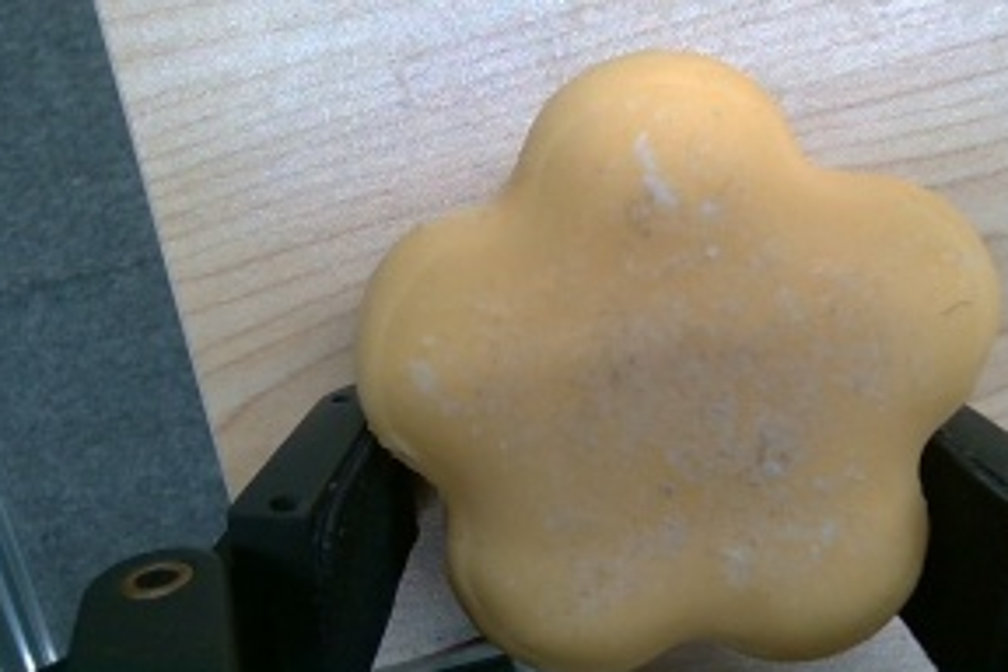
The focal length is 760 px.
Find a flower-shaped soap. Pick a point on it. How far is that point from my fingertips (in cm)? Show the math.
Where the fingertips would meet: at (624, 433), depth ~ 11.2 cm
Flower-shaped soap: at (673, 369), depth ~ 6.2 cm
Forward = object depth - fingertip depth = 6.2 - 11.2 = -5.0 cm
Right of the fingertips ~ 0.0 cm
Down from the fingertips ~ -0.6 cm
Distance = sqrt(forward**2 + right**2 + down**2) = sqrt((-5.0)**2 + 0.0**2 + (-0.6)**2) = 5.0 cm
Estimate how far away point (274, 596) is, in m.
0.068
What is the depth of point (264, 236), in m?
0.100
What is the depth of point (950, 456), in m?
0.077
